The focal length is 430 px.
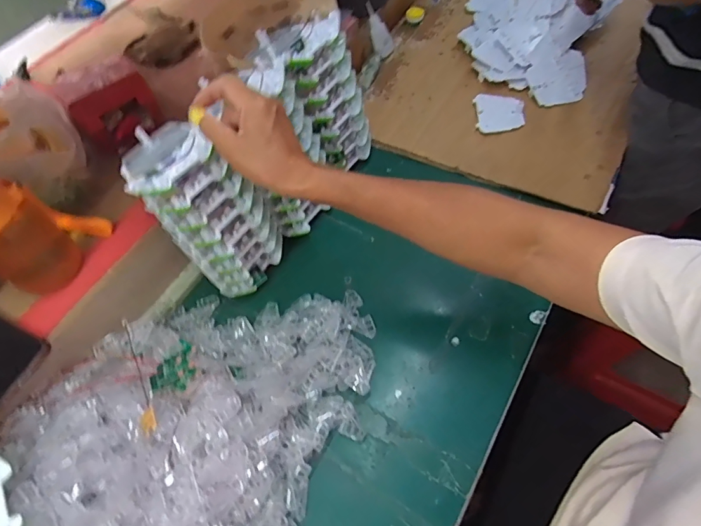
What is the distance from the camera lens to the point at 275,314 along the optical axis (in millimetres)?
522

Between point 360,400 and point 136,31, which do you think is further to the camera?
point 136,31

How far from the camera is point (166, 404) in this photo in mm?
441

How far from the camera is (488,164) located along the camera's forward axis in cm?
63.3

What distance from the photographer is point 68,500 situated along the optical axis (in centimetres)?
38.4

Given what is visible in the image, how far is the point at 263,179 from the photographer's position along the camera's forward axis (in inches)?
15.06

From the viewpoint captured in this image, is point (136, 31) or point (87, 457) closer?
point (87, 457)

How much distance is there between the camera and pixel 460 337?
0.50 metres

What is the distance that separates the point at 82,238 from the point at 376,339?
35.7 cm

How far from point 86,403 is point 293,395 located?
206mm

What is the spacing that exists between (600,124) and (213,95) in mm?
548

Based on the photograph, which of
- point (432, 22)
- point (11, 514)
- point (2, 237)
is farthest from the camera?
point (432, 22)

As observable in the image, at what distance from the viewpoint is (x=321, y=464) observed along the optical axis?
44.2 centimetres

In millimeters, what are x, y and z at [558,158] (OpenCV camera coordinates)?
(296, -149, 619)

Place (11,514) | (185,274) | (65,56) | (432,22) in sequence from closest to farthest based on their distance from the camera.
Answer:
(11,514), (185,274), (65,56), (432,22)

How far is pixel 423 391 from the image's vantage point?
473 mm

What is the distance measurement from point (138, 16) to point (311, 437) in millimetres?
779

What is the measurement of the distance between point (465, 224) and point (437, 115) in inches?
13.64

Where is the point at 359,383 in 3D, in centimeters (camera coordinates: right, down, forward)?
(1.0, 13.0, 47.1)

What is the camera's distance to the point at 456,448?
440 millimetres

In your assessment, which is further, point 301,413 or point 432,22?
point 432,22

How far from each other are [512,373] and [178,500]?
0.35 meters

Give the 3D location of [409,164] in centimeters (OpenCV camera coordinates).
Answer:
(8.7, -14.6, 64.6)
